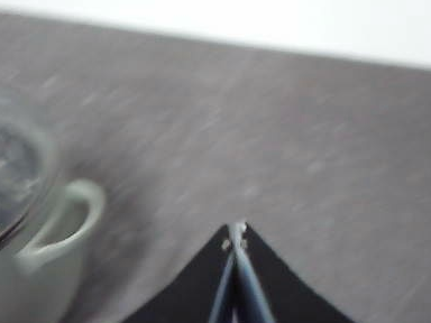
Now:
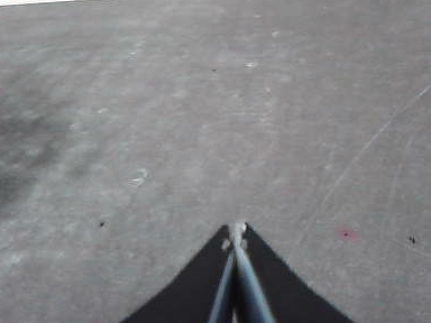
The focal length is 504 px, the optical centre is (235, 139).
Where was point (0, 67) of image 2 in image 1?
[93, 114]
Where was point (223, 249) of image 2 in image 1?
on the gripper
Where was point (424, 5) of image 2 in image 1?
out of view
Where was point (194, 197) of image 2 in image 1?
hidden
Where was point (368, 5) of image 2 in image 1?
[430, 102]
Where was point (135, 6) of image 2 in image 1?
[211, 51]
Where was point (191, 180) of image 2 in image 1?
hidden
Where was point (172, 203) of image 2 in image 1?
hidden
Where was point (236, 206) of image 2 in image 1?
out of view
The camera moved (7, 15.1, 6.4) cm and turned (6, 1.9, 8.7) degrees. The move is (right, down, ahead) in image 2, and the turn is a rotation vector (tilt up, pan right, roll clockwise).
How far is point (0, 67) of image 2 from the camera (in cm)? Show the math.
Match in image 1: (93, 114)
Lens distortion: small
Corrected for the turn = (93, 114) rotated by (-6, -1.9, -8.7) degrees = (76, 190)
Shift in y = 190 − 67 = 123 px
Pixels from centre = 190 − 139 = 51 px
Depth = (focal length × move down − pixels from centre × move ahead) ÷ shift = (504 × 15.1 − 51 × 6.4) ÷ 123 = (7610.4 − 326.4) ÷ 123 = 7284 ÷ 123 = 59.2 cm
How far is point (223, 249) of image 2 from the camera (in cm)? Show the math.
Match in image 1: it moves with the camera, so can't triangulate
Estimated depth ≈ 11.0 cm
